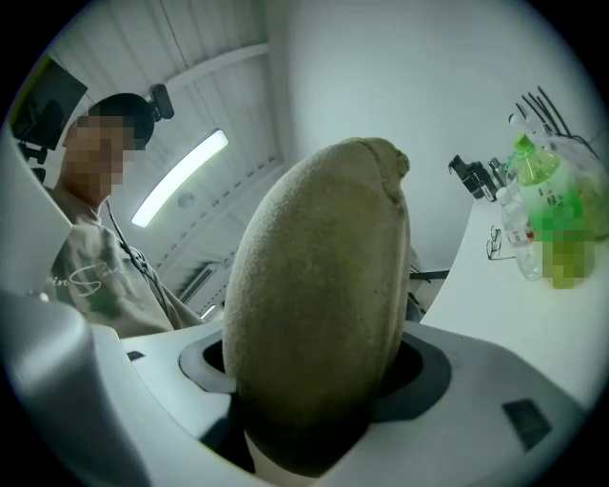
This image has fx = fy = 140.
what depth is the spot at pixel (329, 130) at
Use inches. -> Its depth is about 43.0 inches.
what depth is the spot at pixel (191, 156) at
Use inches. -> Its depth is about 35.7 inches.
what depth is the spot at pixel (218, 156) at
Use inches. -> Its depth is about 55.9 inches.
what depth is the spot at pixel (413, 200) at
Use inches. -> Its depth is about 39.4 inches.
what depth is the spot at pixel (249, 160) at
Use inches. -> Its depth is about 71.7 inches.
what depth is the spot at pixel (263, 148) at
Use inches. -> Its depth is about 71.2 inches.
